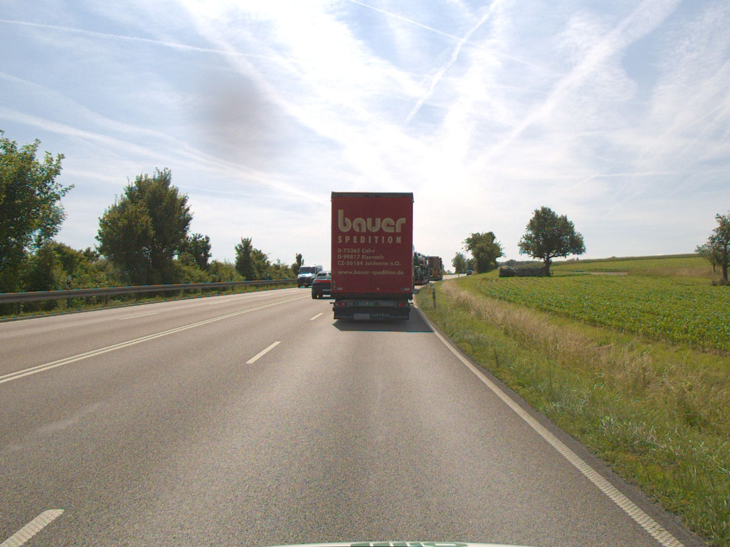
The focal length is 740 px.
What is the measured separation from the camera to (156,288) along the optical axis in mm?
40514

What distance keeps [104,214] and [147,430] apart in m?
40.5

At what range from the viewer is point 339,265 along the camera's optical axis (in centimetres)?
2255

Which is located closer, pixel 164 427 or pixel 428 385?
pixel 164 427

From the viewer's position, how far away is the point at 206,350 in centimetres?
1466

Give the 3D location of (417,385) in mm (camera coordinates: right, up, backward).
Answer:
(732, -1484, -10206)

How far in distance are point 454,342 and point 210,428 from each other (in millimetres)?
10100

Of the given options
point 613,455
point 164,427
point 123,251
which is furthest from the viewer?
point 123,251

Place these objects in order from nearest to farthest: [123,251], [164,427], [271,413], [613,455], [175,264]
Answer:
[613,455] < [164,427] < [271,413] < [123,251] < [175,264]

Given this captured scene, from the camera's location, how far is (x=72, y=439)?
6.85 metres

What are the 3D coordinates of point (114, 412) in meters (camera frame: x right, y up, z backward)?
(-2.77, -1.47, -8.19)

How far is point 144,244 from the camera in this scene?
45.8 meters

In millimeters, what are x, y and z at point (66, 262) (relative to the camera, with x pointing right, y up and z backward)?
(-15242, 542, -37750)

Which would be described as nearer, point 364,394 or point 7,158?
point 364,394

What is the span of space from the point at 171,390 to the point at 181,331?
10379 mm

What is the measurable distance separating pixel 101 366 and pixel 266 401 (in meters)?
4.50

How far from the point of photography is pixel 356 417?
7876 millimetres

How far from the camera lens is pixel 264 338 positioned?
17.4 m

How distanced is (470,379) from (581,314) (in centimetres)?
2533

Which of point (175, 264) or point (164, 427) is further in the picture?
point (175, 264)

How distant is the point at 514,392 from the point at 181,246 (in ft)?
176

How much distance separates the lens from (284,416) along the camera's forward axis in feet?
25.9

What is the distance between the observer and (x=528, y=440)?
6859 millimetres
